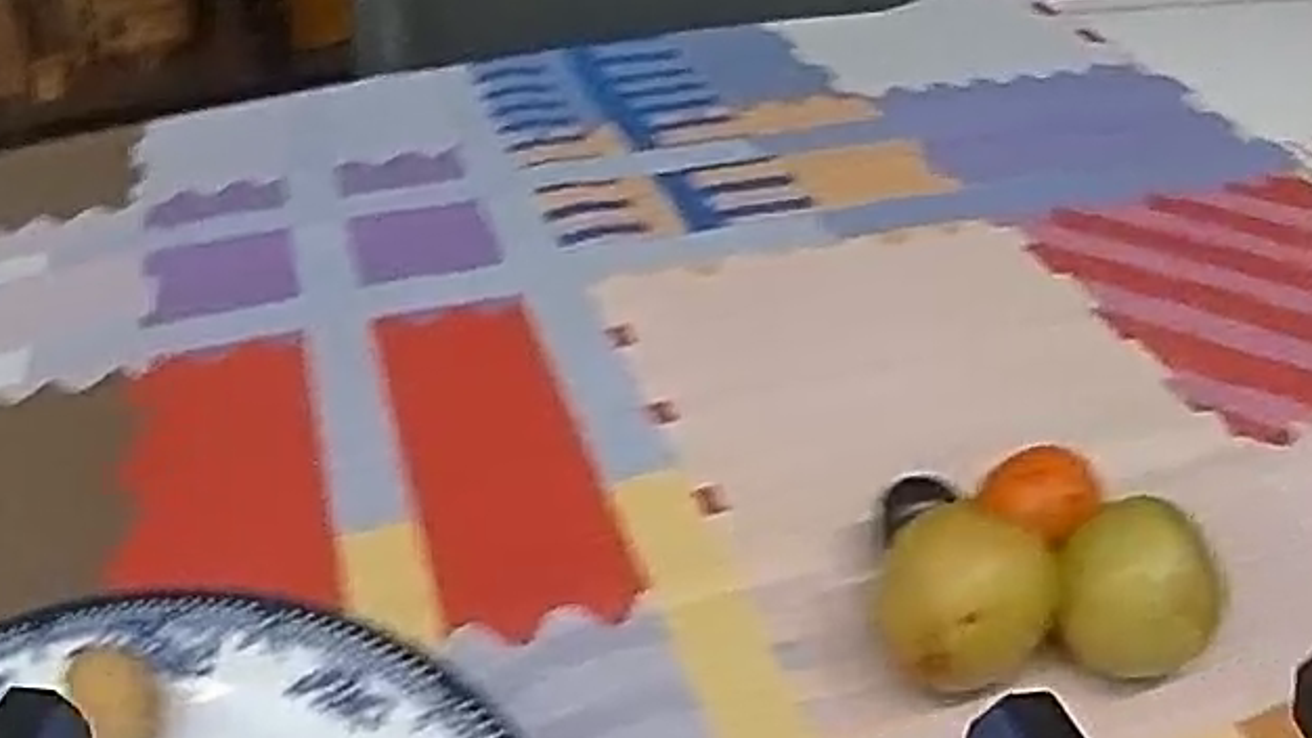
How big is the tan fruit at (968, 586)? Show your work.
Physical span: about 4.6 cm
Edges: (918, 680), (1005, 520)
Span in the image = sqrt((1005 - 918)^2 + (680 - 520)^2) = 182 px
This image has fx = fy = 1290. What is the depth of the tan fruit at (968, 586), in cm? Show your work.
Distance from the camera = focal length * physical span / span in the image = 1290 * 4.6 / 182 = 32.6 cm
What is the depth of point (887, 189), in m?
0.575
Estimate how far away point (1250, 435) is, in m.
0.407
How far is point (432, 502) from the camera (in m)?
0.411
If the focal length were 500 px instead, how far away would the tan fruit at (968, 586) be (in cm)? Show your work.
Distance from the camera = focal length * physical span / span in the image = 500 * 4.6 / 182 = 12.6 cm
